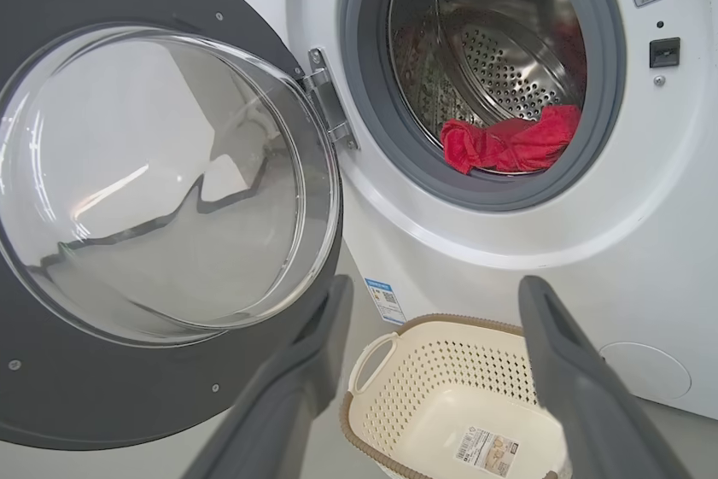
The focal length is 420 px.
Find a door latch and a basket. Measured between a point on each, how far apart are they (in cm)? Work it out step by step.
Door latch: at (322, 93), depth ~ 51.4 cm
Basket: at (443, 417), depth ~ 60.2 cm
Offset in the image plane ~ 46.8 cm
Depth offset = 60.2 - 51.4 = 8.8 cm
Straight-line distance = sqrt(offset in the image plane**2 + depth offset**2) = sqrt(46.8**2 + 8.8**2) = 47.6 cm
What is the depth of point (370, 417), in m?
0.544
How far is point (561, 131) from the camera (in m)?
0.468
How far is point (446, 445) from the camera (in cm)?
56.4
